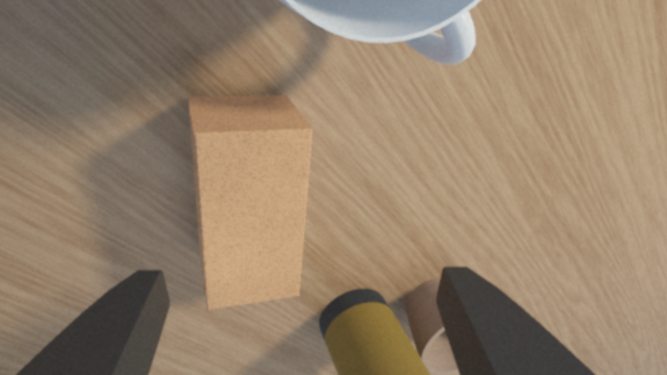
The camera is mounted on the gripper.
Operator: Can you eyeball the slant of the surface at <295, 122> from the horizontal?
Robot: about 90°
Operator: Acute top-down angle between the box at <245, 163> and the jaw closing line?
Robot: about 86°
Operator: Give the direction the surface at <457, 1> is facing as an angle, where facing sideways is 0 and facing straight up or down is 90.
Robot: about 0°
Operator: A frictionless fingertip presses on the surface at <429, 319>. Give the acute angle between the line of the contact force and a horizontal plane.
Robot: about 12°
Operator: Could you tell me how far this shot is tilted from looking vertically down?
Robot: about 36°
